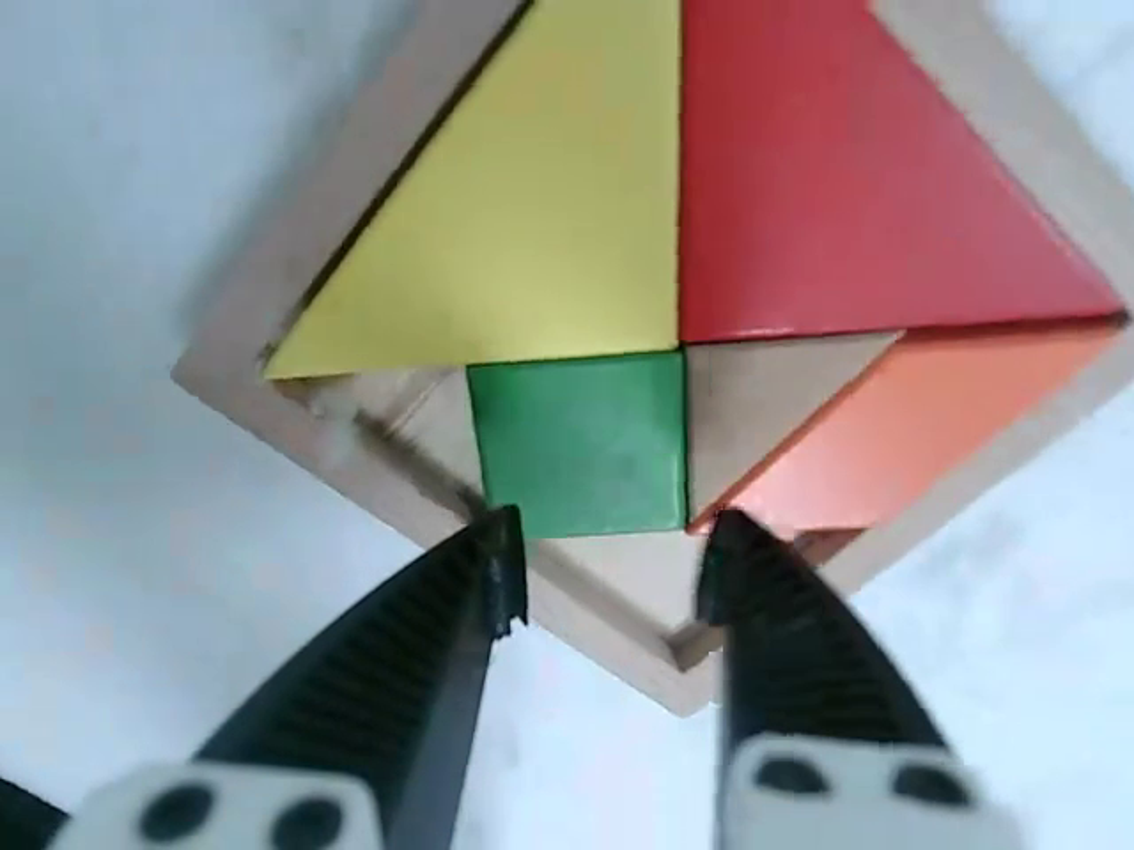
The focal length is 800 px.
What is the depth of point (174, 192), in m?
0.138
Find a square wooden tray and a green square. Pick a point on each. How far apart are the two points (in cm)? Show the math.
Square wooden tray: at (268, 293), depth ≈ 14.3 cm
Green square: at (580, 443), depth ≈ 15.5 cm
Offset across the image ≈ 6.2 cm
Depth offset = 15.5 − 14.3 = 1.2 cm
Distance = √(offset across the image² + depth offset²) = √(6.2² + 1.2²) = 6.3 cm
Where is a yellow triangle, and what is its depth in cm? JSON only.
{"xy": [532, 213], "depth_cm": 13.3}
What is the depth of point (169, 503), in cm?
17.0
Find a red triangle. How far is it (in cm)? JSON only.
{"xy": [833, 177], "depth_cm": 13.4}
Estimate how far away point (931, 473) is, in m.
0.160
